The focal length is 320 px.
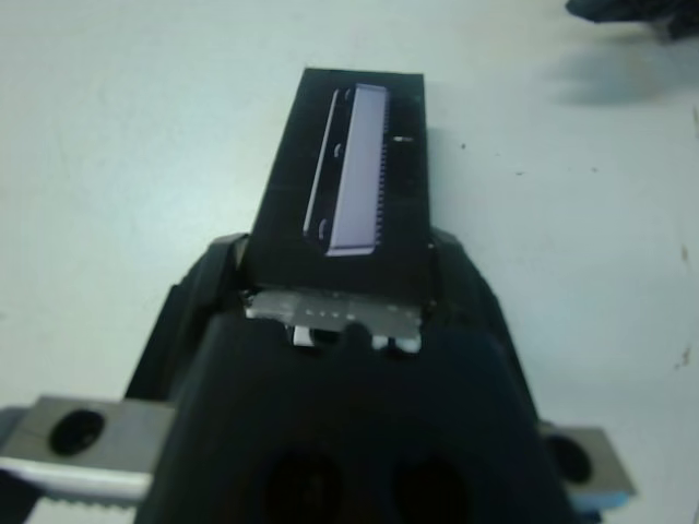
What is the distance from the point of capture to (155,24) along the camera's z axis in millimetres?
221

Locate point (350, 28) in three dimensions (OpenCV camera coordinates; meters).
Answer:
(0.010, -0.147, 0.200)

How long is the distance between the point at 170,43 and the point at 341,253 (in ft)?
0.73

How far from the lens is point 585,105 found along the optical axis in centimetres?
17.2

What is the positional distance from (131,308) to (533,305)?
0.23 metres

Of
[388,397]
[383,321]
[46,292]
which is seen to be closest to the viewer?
[388,397]

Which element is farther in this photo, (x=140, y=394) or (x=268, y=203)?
(x=268, y=203)

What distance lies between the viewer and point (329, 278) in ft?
0.30

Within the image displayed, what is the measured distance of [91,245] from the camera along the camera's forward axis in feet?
0.68

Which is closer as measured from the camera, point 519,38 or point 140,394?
point 140,394

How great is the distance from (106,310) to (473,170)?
0.23 meters

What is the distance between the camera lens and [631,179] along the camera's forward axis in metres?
0.16

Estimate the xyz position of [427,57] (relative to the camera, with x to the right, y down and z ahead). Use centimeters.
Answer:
(5.6, -12.3, 19.0)

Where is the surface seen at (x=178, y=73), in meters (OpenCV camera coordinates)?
(-0.103, -0.127, 0.213)

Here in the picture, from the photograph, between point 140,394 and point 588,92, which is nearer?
point 140,394

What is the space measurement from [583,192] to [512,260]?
0.05 metres

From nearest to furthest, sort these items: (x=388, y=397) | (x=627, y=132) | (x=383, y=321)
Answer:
(x=388, y=397) < (x=383, y=321) < (x=627, y=132)

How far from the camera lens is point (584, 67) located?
174 mm

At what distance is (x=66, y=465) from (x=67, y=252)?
21.6cm

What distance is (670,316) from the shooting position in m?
0.15

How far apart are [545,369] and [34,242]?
320 millimetres

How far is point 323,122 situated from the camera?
0.13 m

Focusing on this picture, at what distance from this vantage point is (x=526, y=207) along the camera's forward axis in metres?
0.17
